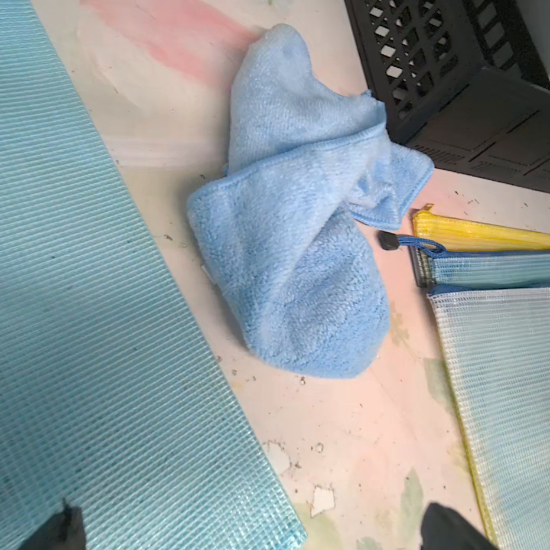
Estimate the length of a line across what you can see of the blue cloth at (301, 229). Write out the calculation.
Physical size ≈ 16.2 cm
Endpoints: (254, 352), (353, 97)
Apparent size = √((353 - 254)² + (352 - 97)²) = 274 px
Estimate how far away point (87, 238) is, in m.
0.199
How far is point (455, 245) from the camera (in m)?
0.322
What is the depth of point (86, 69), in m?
0.229
